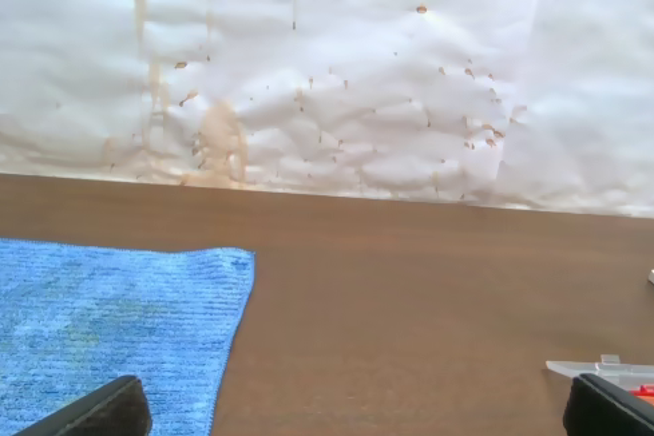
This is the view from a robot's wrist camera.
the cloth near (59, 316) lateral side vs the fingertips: left
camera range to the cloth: 352 millimetres
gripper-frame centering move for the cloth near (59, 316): left by 248 millimetres, down by 137 millimetres
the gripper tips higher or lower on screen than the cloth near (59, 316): lower
